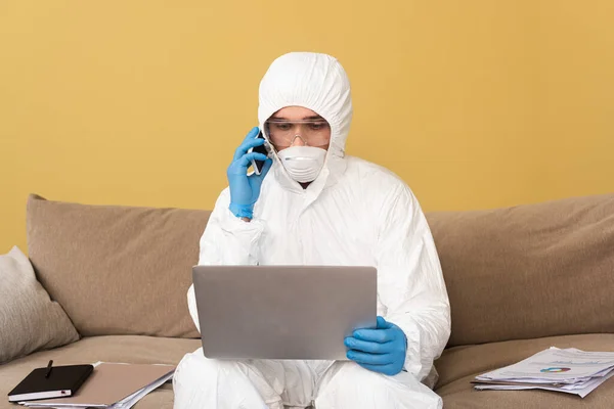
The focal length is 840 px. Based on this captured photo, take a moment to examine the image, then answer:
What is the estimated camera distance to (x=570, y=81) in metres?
3.31

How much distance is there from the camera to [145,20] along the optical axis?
3344 millimetres

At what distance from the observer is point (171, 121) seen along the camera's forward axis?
11.0ft

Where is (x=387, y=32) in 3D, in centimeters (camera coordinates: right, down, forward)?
(31, -68, 328)

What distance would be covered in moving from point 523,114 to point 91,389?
6.49 feet

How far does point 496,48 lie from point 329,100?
1.27 m

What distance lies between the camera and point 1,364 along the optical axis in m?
2.61

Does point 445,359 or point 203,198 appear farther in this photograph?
point 203,198

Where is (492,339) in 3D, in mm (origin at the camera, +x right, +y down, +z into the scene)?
(591, 431, 2660)

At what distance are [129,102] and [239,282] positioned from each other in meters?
1.73

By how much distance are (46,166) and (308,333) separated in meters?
1.95

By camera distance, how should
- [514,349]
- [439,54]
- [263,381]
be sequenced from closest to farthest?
1. [263,381]
2. [514,349]
3. [439,54]

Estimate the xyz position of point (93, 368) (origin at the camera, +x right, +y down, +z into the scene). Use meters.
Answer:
(-0.61, 0.47, 2.41)

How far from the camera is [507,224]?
2.73 m

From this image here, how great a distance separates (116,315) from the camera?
9.34 feet

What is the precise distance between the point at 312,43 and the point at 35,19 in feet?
3.73

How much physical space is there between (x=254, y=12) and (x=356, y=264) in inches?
55.7

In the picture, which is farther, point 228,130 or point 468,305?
point 228,130

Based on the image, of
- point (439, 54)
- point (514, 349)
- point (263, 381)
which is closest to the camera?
point (263, 381)

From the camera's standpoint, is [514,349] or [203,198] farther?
[203,198]

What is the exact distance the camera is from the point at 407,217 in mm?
2250

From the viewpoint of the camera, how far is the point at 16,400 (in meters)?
2.22

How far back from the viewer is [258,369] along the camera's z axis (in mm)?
2053
